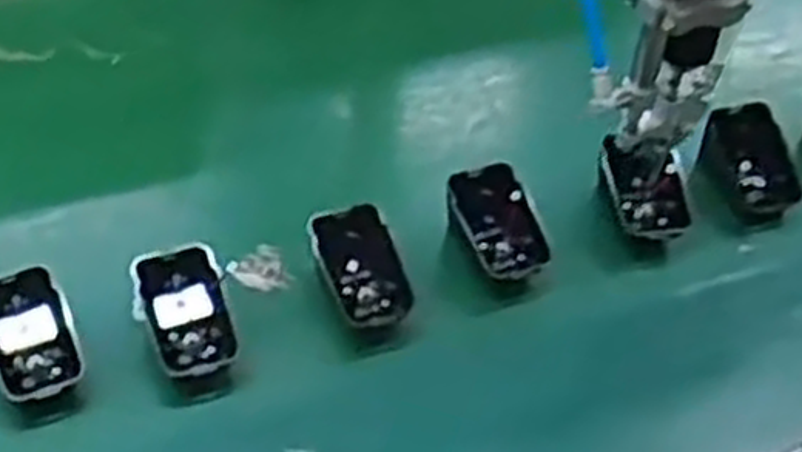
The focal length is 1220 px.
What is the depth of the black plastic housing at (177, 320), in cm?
65.3
